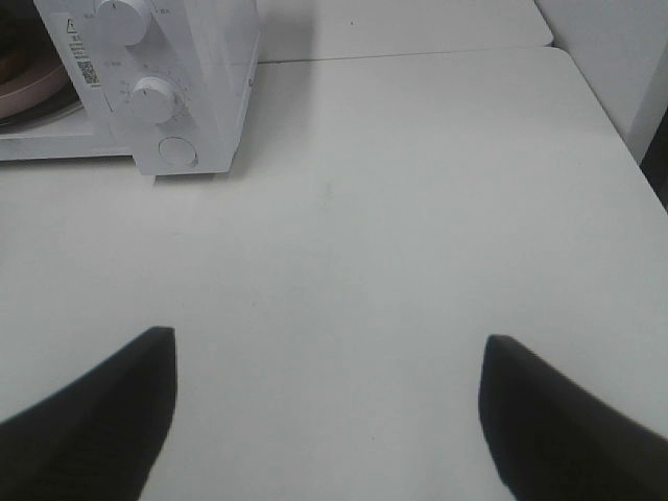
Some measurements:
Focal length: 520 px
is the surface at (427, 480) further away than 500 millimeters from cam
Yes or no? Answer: no
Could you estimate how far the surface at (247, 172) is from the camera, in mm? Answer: I'd estimate 551 millimeters.
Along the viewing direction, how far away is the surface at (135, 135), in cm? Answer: 50.0 centimeters or so.
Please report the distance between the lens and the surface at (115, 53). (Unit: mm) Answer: It's roughly 439 millimeters from the lens.
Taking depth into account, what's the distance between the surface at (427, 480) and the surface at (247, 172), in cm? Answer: 34.5 centimeters or so.
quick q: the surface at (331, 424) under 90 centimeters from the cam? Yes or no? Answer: yes
